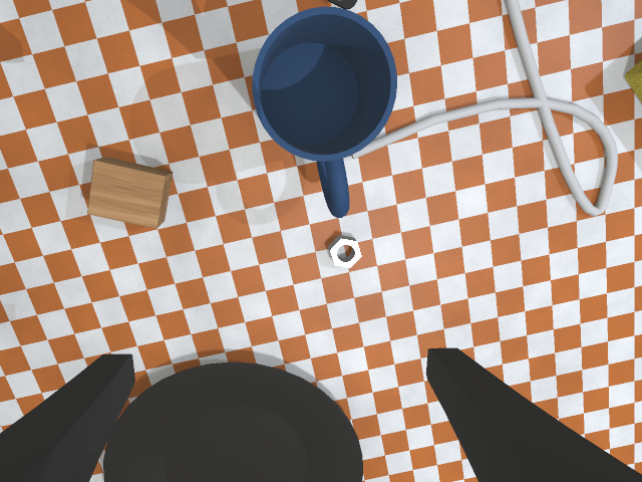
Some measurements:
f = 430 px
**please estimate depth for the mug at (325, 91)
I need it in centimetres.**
27.2 centimetres.

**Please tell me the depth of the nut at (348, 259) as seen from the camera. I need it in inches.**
11.9 inches.

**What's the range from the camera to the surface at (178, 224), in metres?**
0.287 metres.

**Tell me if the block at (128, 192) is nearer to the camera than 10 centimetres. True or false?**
False.

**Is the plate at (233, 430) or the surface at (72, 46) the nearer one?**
The surface at (72, 46).

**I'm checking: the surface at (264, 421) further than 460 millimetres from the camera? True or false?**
False.

